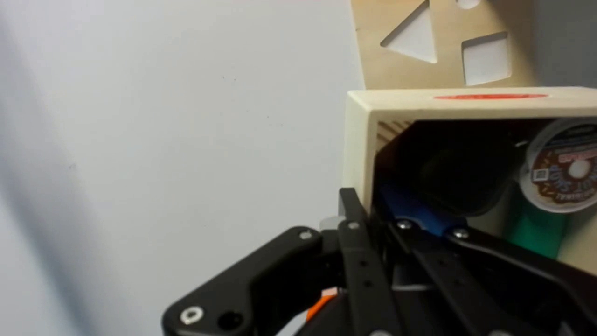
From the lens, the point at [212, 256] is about 15.1 in away.
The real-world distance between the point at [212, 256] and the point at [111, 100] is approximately 7.6 in.
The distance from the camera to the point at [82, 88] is 13.5 in.
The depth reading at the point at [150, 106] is 13.3 in.
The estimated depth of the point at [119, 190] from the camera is 14.8 in.
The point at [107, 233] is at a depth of 15.7 in.
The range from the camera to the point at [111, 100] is 13.4 in.
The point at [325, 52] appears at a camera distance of 11.6 in.
